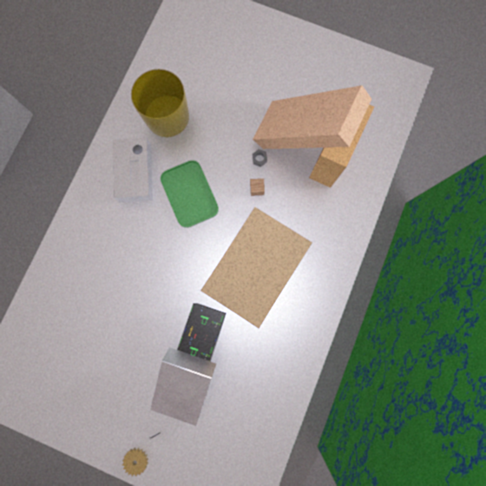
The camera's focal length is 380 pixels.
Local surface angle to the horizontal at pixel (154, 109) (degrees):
0
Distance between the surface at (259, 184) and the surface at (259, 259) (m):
0.162
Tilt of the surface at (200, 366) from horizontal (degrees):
58
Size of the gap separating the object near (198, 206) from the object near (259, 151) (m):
0.111
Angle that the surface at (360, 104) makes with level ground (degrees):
42
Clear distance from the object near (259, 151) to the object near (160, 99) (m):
0.166
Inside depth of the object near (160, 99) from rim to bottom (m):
0.094
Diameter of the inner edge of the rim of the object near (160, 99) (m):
0.108
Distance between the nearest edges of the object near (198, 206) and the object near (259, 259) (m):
0.063
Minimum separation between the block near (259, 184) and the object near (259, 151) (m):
0.036
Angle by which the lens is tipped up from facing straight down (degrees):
9
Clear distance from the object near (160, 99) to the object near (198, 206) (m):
0.071
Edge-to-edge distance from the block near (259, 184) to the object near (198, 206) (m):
0.076
